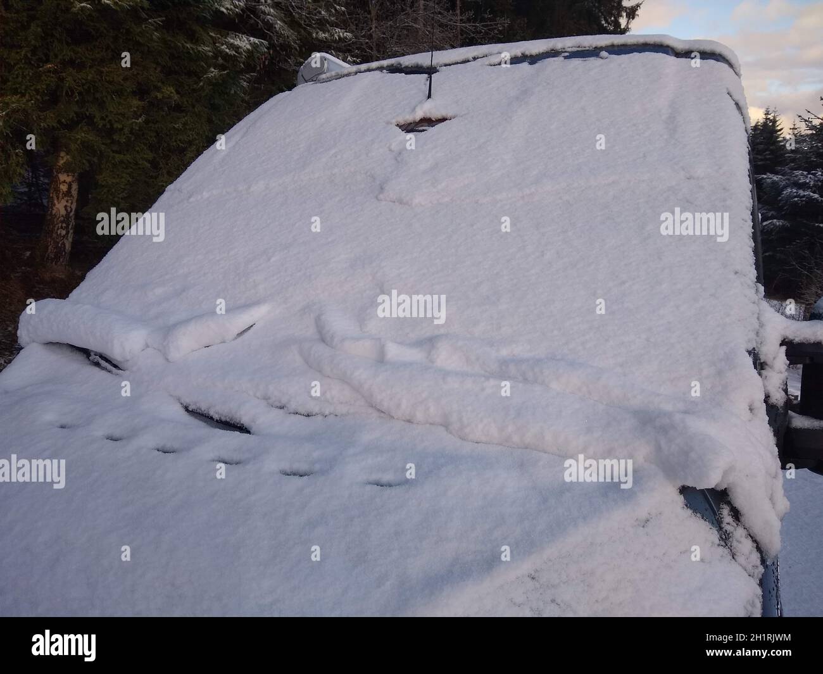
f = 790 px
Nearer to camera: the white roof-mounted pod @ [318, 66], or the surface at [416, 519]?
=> Of the white roof-mounted pod @ [318, 66] and the surface at [416, 519], nearest the camera position is the surface at [416, 519].
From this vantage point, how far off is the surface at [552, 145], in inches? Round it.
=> The distance from the camera to the surface at [552, 145] is 113 inches.
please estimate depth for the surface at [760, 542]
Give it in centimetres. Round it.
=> Along the camera's viewing axis, the surface at [760, 542] is 206 centimetres out.
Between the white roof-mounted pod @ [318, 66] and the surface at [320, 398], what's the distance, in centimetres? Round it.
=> The actual distance between the white roof-mounted pod @ [318, 66] and the surface at [320, 398] is close to 217 centimetres.
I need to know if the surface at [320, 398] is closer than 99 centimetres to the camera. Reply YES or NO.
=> NO
